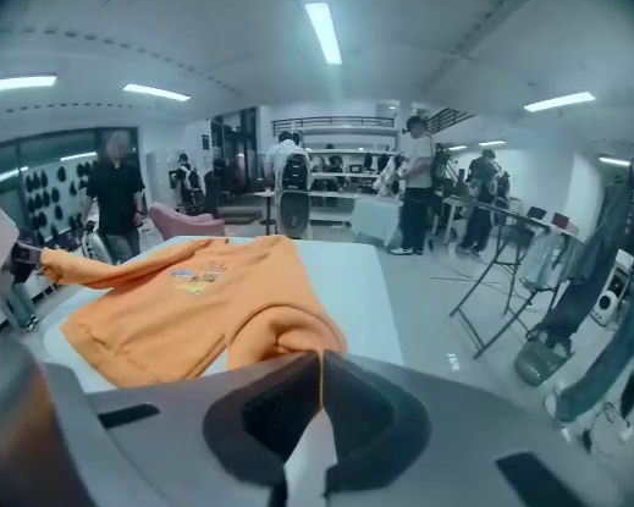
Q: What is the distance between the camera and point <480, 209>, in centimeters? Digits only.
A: 224.8
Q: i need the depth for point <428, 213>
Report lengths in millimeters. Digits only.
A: 2122
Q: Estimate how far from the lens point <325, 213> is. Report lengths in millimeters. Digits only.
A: 3876
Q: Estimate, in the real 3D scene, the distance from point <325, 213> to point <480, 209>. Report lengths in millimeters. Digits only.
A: 2856
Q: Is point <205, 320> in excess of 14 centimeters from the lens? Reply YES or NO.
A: YES
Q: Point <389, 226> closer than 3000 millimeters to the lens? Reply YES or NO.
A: YES
